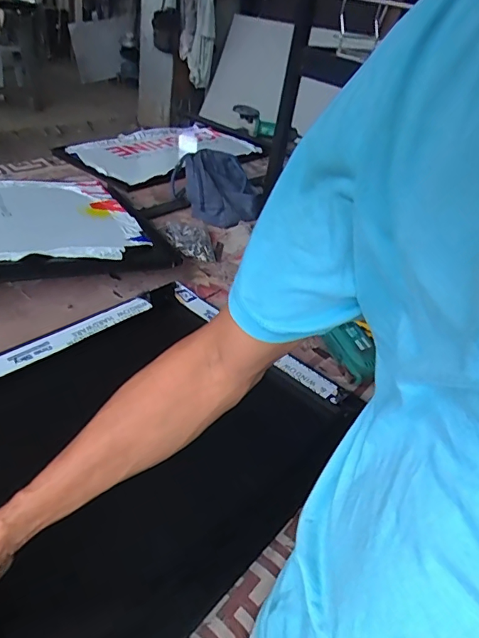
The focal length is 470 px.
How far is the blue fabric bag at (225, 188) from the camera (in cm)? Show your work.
Edge pixels: (221, 151), (221, 228)
Physical size ≈ 20.2 cm
Size in pixels = 228 − 151 = 77 px
Distance from the camera = focal length × physical size ÷ size in pixels = 470 × 20.2 ÷ 77 = 123.3 cm
